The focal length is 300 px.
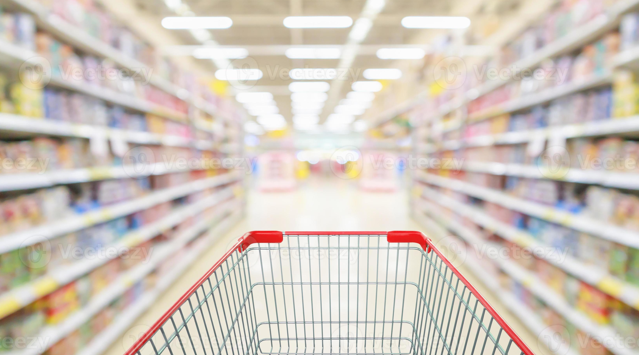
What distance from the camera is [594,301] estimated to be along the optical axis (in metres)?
1.56

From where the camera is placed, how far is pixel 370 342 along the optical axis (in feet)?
5.63

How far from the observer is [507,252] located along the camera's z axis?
2.51 metres

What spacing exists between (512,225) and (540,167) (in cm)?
65

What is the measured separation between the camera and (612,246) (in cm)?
149

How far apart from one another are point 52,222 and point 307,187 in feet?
32.1

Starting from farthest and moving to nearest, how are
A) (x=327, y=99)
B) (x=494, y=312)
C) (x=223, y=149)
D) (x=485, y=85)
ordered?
(x=327, y=99) > (x=223, y=149) > (x=485, y=85) > (x=494, y=312)

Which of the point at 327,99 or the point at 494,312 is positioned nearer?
the point at 494,312

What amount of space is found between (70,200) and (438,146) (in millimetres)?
4212

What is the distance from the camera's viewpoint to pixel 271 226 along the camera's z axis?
5.08m

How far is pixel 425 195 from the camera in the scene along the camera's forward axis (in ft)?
16.4

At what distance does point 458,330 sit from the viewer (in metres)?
2.06

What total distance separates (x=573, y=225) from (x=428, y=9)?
6099 mm

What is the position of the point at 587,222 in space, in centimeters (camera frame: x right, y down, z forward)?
(147, 24, 158)

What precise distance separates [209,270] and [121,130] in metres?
1.81

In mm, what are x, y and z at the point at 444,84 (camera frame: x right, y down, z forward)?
(1884, -1399, 4356)

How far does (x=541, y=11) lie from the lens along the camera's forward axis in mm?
2167

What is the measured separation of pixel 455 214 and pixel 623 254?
7.54ft

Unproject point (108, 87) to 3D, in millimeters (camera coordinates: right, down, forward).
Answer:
(-1475, -628, 2109)

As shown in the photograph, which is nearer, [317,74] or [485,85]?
[485,85]

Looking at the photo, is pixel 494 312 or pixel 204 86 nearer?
pixel 494 312

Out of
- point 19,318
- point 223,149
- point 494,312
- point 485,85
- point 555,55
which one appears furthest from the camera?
point 223,149

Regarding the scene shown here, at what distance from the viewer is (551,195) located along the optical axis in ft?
6.39
